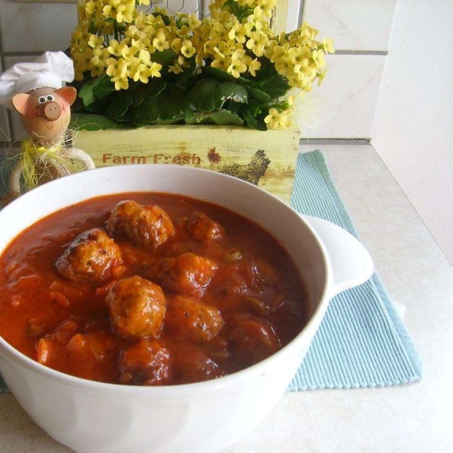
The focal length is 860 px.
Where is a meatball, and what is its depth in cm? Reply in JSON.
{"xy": [184, 273], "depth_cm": 56.0}
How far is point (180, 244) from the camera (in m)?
0.611
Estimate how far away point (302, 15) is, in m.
0.824
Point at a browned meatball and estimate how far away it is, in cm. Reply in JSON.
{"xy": [140, 224], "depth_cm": 60.1}
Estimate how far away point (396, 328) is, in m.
0.630
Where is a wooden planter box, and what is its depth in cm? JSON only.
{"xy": [203, 150], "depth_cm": 71.3}
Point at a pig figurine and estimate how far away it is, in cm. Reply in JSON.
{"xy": [41, 117], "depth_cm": 66.5}
